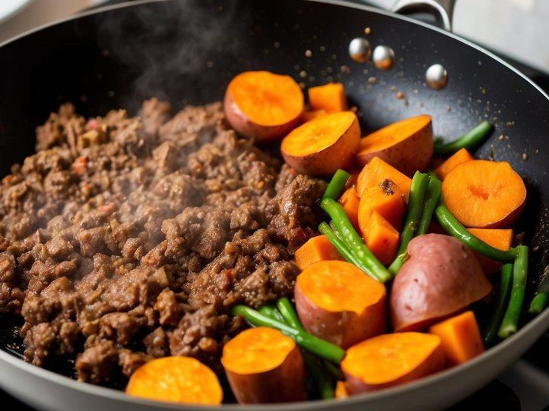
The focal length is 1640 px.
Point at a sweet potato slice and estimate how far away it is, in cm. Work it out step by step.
Location: (391, 360)
Opposite edges: (344, 373), (441, 348)
Apparent size = √((441 − 344)² + (373 − 348)²) = 100 px
True size ≈ 4.5 cm
Depth = focal length × true size ÷ apparent size = 1640 × 4.5 ÷ 100 = 73.8 cm
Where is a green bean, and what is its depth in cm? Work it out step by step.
Location: (292, 332)
Opposite edges: (233, 306), (342, 356)
Apparent size = √((342 − 233)² + (356 − 306)²) = 120 px
True size ≈ 5.6 cm
Depth = focal length × true size ÷ apparent size = 1640 × 5.6 ÷ 120 = 76.5 cm
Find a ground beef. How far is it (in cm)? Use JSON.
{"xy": [137, 239], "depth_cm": 83.4}
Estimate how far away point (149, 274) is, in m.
0.806
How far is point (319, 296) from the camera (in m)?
0.763
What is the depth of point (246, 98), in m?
0.934
